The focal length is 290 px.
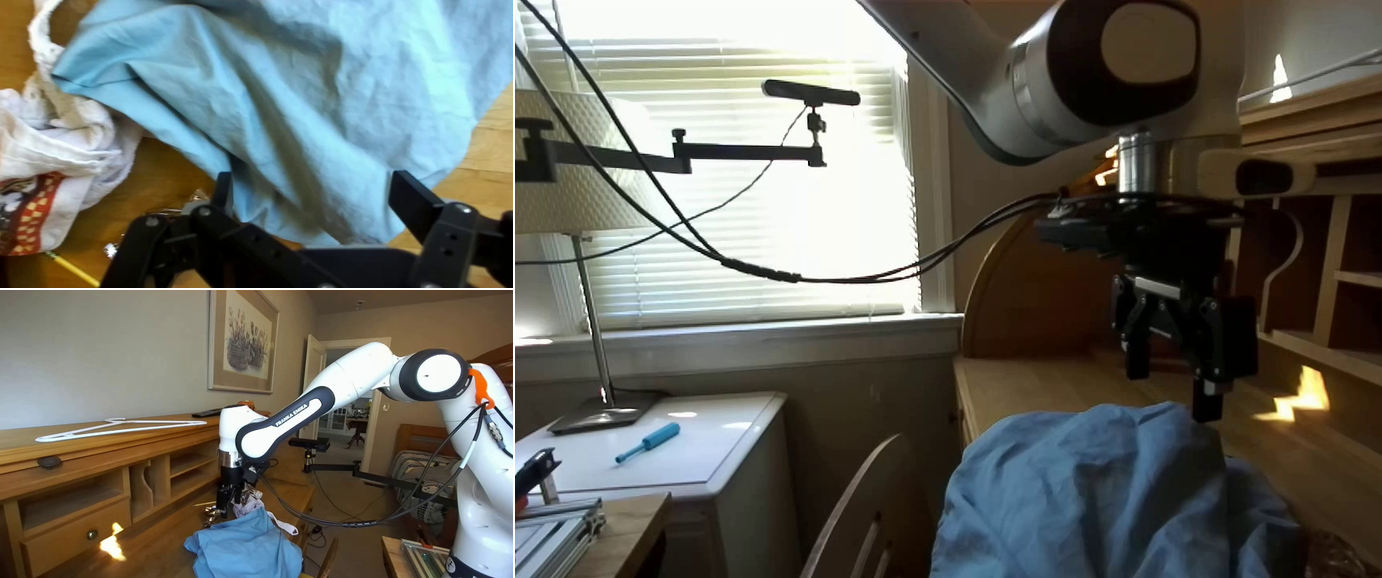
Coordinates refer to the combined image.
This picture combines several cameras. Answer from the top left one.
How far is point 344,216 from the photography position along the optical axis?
25.0cm

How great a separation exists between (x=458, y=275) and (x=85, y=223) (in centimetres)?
38.6

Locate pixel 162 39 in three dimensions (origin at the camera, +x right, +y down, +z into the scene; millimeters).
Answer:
(-77, -85, 235)

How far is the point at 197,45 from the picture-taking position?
0.233 meters

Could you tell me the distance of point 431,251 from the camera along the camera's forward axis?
0.278ft

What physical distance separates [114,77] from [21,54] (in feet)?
0.441

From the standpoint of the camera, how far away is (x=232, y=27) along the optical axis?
0.230 meters

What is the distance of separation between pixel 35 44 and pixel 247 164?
20.7 cm

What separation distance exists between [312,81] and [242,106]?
0.059m

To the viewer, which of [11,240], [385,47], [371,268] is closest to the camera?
[371,268]

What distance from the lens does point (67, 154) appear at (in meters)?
0.248

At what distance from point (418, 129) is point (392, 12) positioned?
0.086 m

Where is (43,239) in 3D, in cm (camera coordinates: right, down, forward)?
(-22.8, 10.0, 31.2)

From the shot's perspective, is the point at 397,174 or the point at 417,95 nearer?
the point at 397,174

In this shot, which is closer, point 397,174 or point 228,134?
point 397,174

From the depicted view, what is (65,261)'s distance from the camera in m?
0.374

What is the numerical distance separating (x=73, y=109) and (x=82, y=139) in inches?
1.00

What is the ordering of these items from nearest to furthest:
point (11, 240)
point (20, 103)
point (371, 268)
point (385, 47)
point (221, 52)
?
point (371, 268)
point (385, 47)
point (221, 52)
point (20, 103)
point (11, 240)

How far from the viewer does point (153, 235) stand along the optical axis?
10.0 cm

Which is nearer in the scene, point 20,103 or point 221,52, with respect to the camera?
point 221,52

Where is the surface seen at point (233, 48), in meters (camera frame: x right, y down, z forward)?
(-0.019, -0.077, 0.232)

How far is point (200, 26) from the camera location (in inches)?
9.10

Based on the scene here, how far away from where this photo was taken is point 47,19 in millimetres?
253
